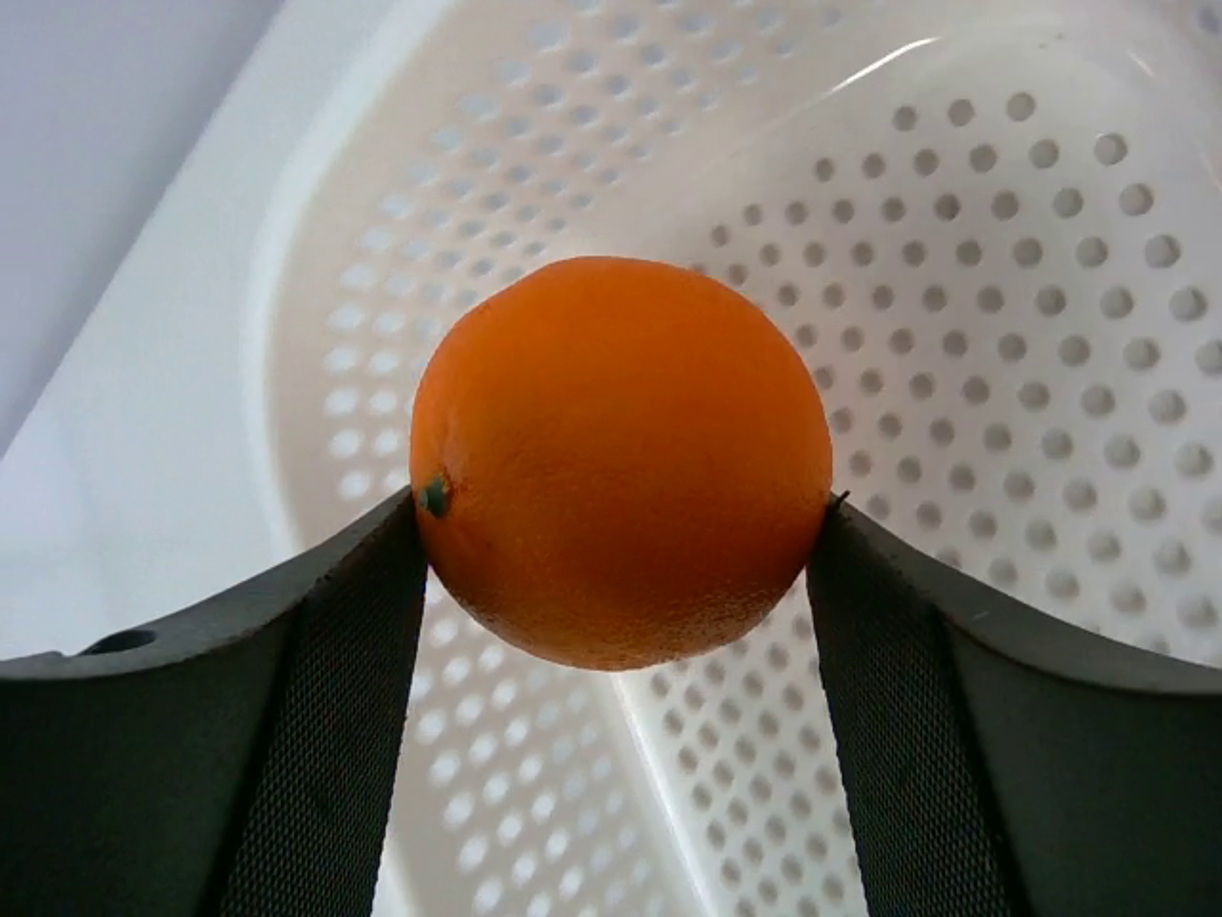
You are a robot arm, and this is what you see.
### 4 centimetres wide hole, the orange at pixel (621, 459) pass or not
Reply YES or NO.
NO.

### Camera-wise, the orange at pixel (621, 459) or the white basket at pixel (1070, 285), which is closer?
Going with the orange.

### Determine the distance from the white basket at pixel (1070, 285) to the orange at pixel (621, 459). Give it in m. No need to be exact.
~0.13 metres

